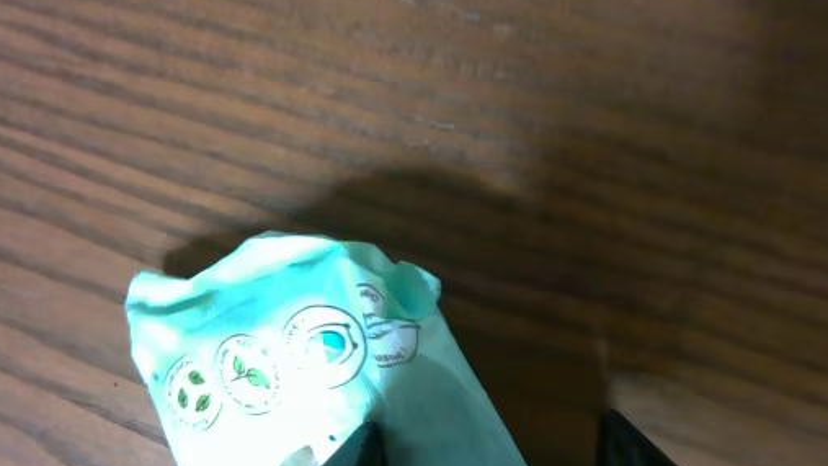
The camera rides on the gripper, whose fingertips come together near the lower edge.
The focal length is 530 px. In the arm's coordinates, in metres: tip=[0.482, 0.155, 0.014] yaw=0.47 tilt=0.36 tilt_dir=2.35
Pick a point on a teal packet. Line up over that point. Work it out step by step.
Teal packet: at (333, 404)
Spot straight below the gripper: (474, 462)
Gap right in the picture ≈ -0.026 m
Gap up in the picture ≈ 0.010 m
Picture right, in the arm's axes = (cos(yaw), sin(yaw)) = (cos(0.47), sin(0.47)) = (0.892, 0.453)
Picture up, in the arm's axes = (-sin(yaw), cos(yaw)) = (-0.453, 0.892)
Move = gap right × picture right + gap up × picture up = -0.026 × (0.892, 0.453) + 0.010 × (-0.453, 0.892) = (-0.028, -0.003) m
Goal = tip + move = (0.482, 0.155) + (-0.028, -0.003) = (0.454, 0.152) m
Length of the move = √((-0.028)² + (-0.003)²) = 0.028 m
Lined up to begin with (within 0.02 m)? 0.028 ≥ 0.02, so no
